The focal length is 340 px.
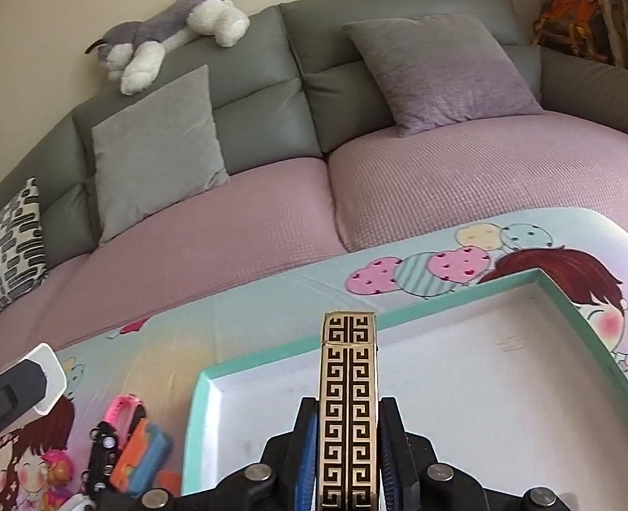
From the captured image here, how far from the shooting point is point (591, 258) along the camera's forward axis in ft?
0.820

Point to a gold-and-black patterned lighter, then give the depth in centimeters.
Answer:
(348, 415), 10.1 centimeters

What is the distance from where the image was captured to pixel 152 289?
0.499 m

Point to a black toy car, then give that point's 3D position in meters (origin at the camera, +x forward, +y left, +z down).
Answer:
[103,454], at (0.216, 0.190, 0.159)

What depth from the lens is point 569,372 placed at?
177 millimetres

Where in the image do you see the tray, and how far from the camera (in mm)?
(541, 389), 176 mm

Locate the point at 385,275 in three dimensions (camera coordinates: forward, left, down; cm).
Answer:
(33.1, -7.0, 1.9)

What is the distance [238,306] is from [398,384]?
0.675 ft

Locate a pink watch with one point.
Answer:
(122,410)

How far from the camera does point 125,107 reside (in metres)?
0.880

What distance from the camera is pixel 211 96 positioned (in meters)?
0.891

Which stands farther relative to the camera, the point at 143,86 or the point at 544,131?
the point at 143,86

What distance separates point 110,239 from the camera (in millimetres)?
802

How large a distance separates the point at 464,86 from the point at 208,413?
81.6cm

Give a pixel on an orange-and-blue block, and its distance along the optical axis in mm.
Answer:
(142, 451), 223 mm

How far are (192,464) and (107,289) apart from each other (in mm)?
492

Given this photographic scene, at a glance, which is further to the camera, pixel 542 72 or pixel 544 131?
pixel 542 72

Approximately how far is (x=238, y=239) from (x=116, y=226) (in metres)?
0.484

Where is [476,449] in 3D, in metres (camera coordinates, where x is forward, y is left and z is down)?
(0.163, -0.097, 0.113)

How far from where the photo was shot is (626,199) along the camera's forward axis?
0.378 metres

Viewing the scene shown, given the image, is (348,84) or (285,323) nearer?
(285,323)

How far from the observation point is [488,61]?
68.4 cm
